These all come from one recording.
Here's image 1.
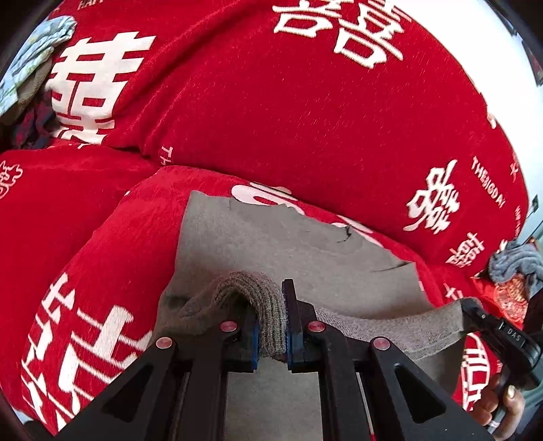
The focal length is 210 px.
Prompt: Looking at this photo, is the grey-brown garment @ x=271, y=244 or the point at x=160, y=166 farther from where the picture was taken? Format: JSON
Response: {"result": "point at x=160, y=166"}

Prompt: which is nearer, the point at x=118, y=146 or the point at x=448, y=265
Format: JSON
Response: {"result": "point at x=118, y=146"}

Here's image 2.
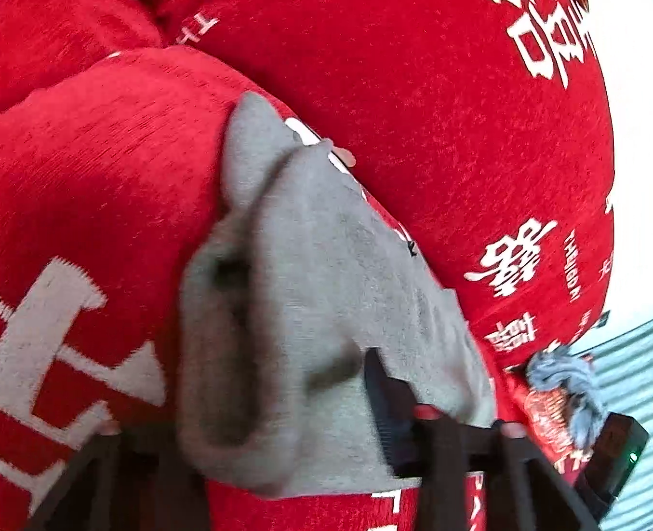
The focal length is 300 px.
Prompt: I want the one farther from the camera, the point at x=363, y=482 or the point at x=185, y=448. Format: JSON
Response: {"result": "point at x=363, y=482"}

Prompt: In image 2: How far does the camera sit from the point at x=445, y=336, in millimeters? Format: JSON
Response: {"result_mm": 287}

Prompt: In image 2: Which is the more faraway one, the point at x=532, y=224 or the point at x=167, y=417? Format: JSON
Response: {"result": "point at x=532, y=224"}

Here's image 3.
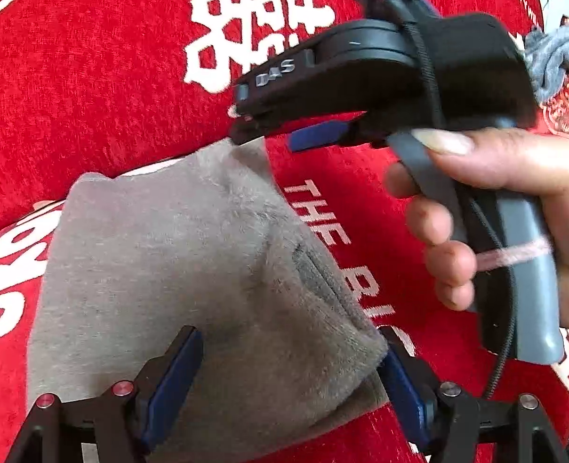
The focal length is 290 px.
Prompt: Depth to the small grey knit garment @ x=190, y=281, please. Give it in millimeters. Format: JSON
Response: {"result_mm": 178}

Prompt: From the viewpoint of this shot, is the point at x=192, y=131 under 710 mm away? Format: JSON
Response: {"result": true}

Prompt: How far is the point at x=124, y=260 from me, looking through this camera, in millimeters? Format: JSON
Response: {"result_mm": 185}

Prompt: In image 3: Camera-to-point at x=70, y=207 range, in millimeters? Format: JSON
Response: {"result_mm": 218}

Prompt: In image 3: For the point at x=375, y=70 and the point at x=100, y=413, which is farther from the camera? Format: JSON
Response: {"result": "point at x=375, y=70"}

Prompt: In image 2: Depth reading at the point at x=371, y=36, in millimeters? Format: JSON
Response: {"result_mm": 240}

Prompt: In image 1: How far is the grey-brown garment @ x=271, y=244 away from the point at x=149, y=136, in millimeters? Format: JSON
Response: {"result_mm": 319}

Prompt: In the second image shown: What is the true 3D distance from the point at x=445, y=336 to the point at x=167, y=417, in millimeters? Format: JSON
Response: {"result_mm": 274}

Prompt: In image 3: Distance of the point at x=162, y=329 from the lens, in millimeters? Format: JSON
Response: {"result_mm": 154}

